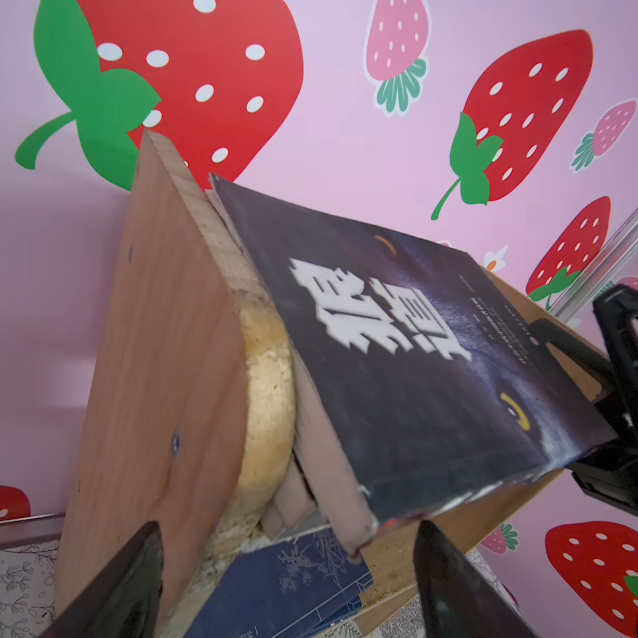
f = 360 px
Query: In gripper terms, how much left/right and up/down until the tool tip points at the cover seen at x=456, y=408? (in cm) Leave out the unit. Count right and up as positive.
Result: 6.1, 0.4
Query: Along the gripper's forward direction, how far do the fingertips have left to the cover seen at x=456, y=408? (in cm) Leave out the unit.
Result: 4.4
